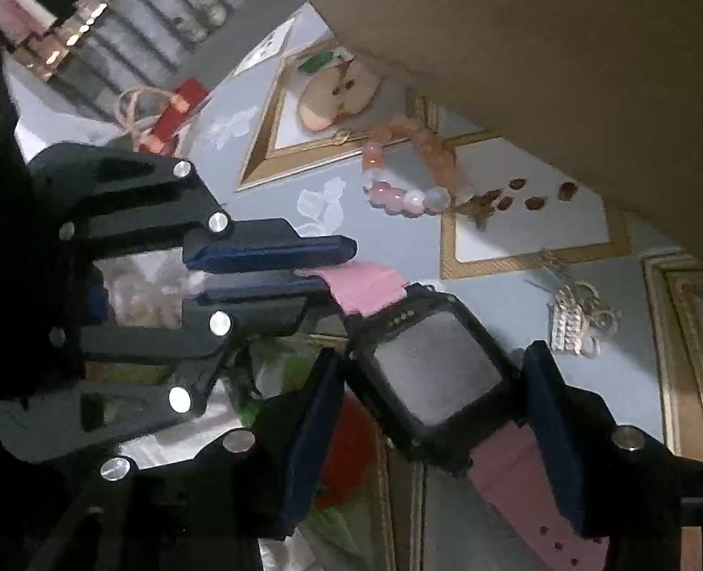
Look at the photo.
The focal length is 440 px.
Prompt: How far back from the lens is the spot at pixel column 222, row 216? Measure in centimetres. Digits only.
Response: 15.1

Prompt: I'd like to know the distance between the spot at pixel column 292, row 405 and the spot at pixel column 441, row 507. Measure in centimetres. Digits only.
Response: 6.5

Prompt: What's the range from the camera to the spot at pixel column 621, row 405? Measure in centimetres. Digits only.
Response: 10.6

